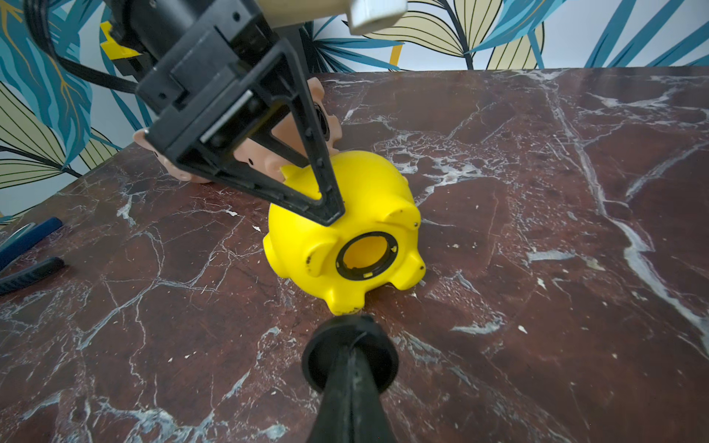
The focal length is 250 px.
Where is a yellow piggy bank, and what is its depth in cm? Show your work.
Pixel: (343, 259)
Opposite edges: (271, 266), (414, 203)
Span in pixels = sqrt((414 - 271)**2 + (266 - 203)**2) = 156 px
Real span ~ 11.1 cm
Distance from the camera = focal length * real span / span in pixels = 250 * 11.1 / 156 = 17.8 cm
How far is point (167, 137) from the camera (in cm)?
9.9
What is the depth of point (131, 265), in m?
0.299
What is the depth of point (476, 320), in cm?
18.4
